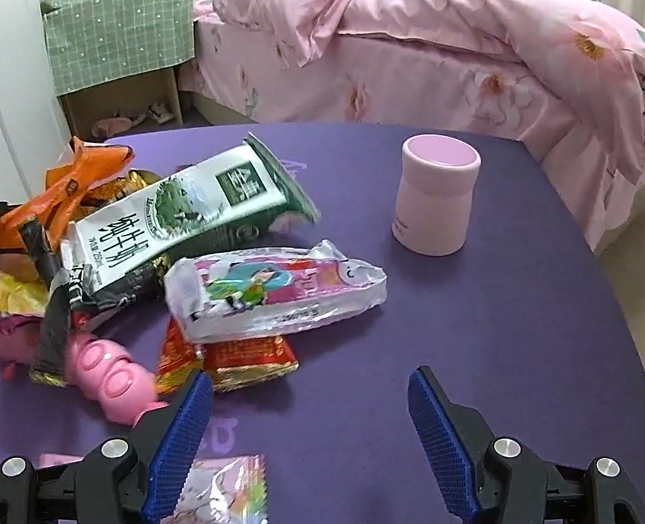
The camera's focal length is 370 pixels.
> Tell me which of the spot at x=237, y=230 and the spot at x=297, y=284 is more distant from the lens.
spot at x=237, y=230
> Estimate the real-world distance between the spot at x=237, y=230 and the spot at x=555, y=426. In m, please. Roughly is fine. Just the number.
0.21
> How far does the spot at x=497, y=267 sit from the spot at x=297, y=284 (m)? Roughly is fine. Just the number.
0.14
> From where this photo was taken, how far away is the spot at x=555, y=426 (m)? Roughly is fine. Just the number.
0.15
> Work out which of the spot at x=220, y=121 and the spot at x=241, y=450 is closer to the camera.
spot at x=241, y=450
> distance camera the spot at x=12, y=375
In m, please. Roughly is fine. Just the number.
0.16
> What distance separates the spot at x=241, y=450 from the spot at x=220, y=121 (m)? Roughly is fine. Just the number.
1.53
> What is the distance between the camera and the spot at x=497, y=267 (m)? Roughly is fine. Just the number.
0.23
